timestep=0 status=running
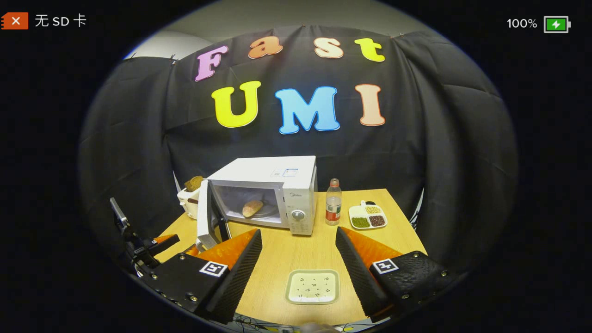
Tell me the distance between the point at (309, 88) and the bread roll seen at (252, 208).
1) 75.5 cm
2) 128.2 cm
1)
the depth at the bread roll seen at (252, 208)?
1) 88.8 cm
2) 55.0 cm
2)
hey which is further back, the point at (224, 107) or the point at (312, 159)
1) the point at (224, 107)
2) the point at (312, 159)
1)
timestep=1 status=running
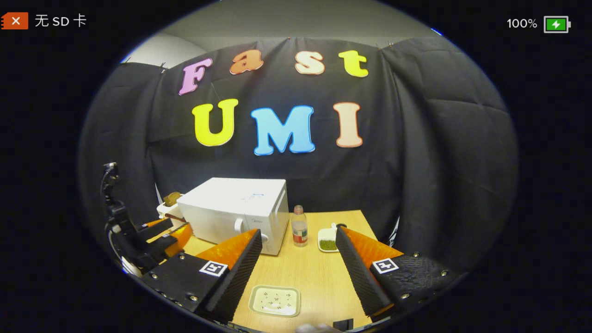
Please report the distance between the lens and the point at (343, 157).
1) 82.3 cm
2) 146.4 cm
1)
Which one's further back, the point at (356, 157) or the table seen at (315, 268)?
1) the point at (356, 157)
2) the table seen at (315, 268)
1)
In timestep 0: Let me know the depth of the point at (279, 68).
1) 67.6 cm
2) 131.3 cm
1)
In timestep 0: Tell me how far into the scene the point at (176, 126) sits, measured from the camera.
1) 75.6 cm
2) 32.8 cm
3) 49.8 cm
1)
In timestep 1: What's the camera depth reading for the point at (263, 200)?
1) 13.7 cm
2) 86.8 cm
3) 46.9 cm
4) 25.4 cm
3)
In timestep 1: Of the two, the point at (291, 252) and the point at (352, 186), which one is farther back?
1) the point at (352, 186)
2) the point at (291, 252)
1)
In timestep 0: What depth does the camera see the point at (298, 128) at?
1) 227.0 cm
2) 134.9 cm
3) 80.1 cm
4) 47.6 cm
3)
